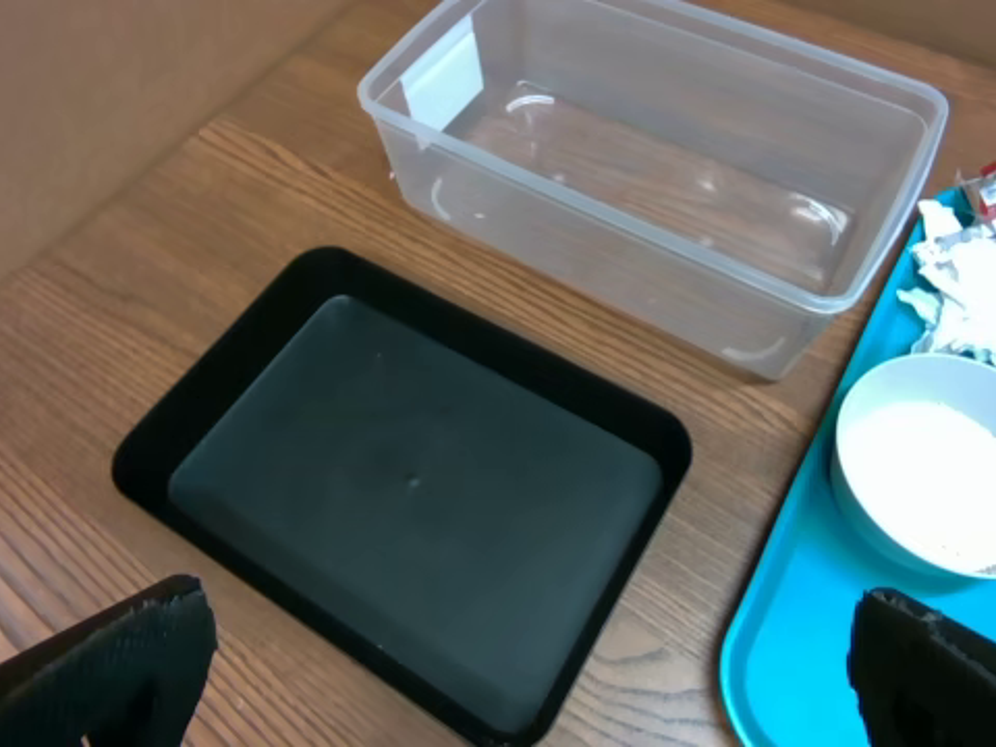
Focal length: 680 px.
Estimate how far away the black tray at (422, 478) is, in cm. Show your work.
Actual size ≈ 27.1 cm
Edges: (187, 373), (614, 600)
Size in pixels = √((614 - 187)² + (600 - 373)²) = 484 px
Distance = focal length × actual size / size in pixels = 680 × 27.1 / 484 = 38.1 cm
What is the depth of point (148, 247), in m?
0.484
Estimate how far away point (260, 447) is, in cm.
40.4
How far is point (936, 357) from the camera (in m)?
0.362
